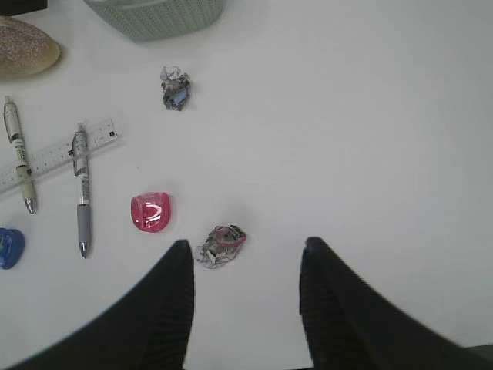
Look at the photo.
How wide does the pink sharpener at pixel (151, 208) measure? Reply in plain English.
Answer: It's about 3.9cm across.
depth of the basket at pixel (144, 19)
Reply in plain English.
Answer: Close to 39.7cm.
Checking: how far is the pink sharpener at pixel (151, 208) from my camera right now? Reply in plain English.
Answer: Approximately 38.3cm.
